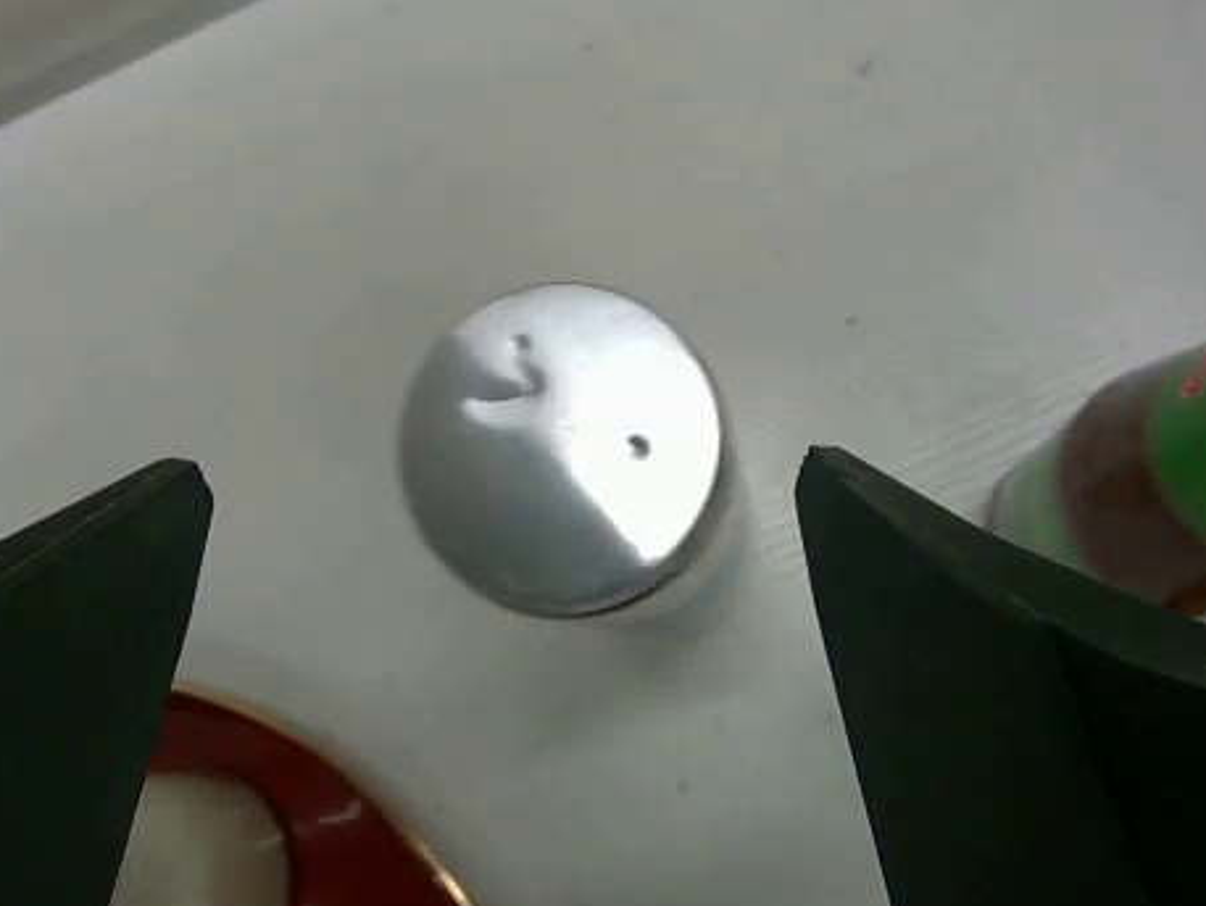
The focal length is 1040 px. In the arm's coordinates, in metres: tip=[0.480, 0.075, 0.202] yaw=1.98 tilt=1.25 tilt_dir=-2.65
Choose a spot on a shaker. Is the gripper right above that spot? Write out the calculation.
Shaker: at (562, 449)
Going straight down, the gripper lands at: (544, 512)
Error right in the picture: about 0.003 m
Error up in the picture: about 0.010 m
Picture right, in the arm's axes = (cos(yaw), sin(yaw)) = (cos(1.98), sin(1.98)) = (-0.398, 0.917)
Picture up, in the arm's axes = (-sin(yaw), cos(yaw)) = (-0.917, -0.398)
Move = error right * picture right + error up * picture up = 0.003 * (-0.398, 0.917) + 0.010 * (-0.917, -0.398) = (-0.010, -0.001) m
Target = tip + move = (0.480, 0.075) + (-0.010, -0.001) = (0.470, 0.074) m
Length of the move = sqrt((-0.010)^2 + (-0.001)^2) = 0.010 m
Lined up (within 0.02 m)? 0.010 < 0.02, so yes
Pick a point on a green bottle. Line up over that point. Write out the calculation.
Green bottle: at (1202, 480)
Going straight down, the gripper lands at: (544, 512)
Error right in the picture: about 0.104 m
Error up in the picture: about 0.001 m
Picture right, in the arm's axes = (cos(yaw), sin(yaw)) = (cos(1.98), sin(1.98)) = (-0.398, 0.917)
Picture up, in the arm's axes = (-sin(yaw), cos(yaw)) = (-0.917, -0.398)
Move = error right * picture right + error up * picture up = 0.104 * (-0.398, 0.917) + 0.001 * (-0.917, -0.398) = (-0.042, 0.095) m
Target = tip + move = (0.480, 0.075) + (-0.042, 0.095) = (0.438, 0.170) m
Length of the move = sqrt((-0.042)^2 + 0.095^2) = 0.104 m
Lined up before the move (within 0.02 m)? 0.104 >= 0.02, so no
